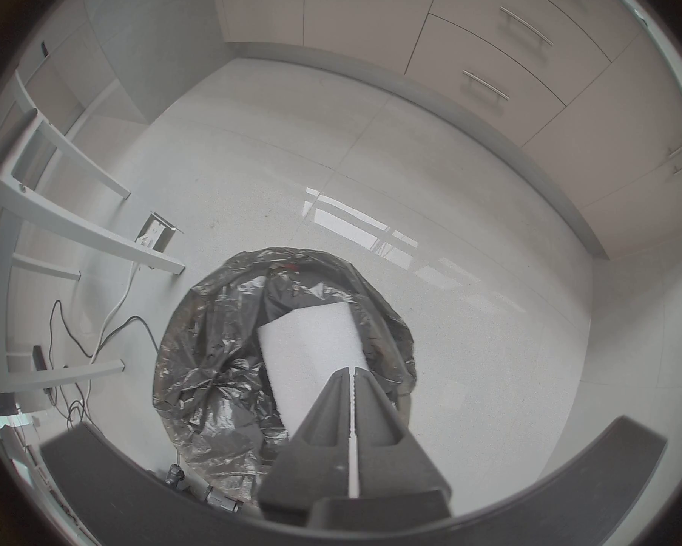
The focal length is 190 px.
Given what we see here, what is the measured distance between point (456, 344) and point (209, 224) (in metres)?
0.644

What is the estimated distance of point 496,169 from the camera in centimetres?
52.7

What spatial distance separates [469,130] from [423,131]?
0.676ft

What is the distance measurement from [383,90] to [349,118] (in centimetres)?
24.0

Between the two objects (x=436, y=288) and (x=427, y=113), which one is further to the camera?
(x=427, y=113)

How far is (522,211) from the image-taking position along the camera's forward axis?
50.8cm

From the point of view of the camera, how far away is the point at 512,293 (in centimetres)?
44.5

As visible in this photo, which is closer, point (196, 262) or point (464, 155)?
point (196, 262)

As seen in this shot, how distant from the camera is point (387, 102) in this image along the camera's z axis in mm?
529

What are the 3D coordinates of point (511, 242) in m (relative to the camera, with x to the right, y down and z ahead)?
(0.526, -0.091, 0.476)

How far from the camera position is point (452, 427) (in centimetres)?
36.5

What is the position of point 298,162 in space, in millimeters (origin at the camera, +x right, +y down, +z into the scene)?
(-109, -278, 450)

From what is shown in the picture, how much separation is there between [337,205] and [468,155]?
509mm

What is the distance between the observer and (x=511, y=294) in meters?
0.444

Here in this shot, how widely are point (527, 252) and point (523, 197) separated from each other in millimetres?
234

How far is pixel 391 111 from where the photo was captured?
52.1 centimetres

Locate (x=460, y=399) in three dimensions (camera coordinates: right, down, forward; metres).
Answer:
(0.290, 0.312, 0.380)

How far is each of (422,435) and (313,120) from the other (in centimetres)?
88.3

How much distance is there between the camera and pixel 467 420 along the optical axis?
14.58 inches

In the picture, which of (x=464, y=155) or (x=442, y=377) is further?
(x=464, y=155)

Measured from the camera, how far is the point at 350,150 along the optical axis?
471mm
